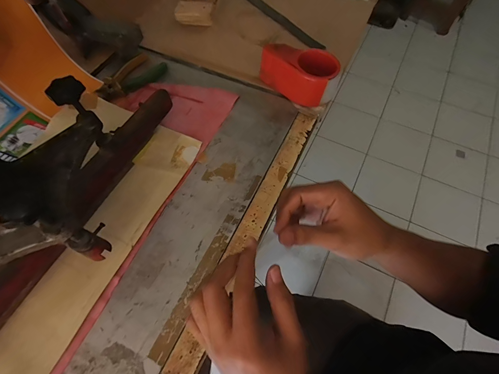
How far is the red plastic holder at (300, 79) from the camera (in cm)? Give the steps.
Edges: (259, 72), (339, 72)
Actual size across the view ≈ 14.5 cm
Apparent size = 339 − 259 = 80 px
Focal length ≈ 270 px
Distance from the camera = focal length × actual size ÷ apparent size = 270 × 14.5 ÷ 80 = 48.9 cm
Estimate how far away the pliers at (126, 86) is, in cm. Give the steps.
Edges: (106, 100), (164, 62)
Actual size across the view ≈ 13.3 cm
Apparent size = √((164 − 106)² + (100 − 62)²) = 69 px
Distance from the camera = focal length × actual size ÷ apparent size = 270 × 13.3 ÷ 69 = 52.0 cm
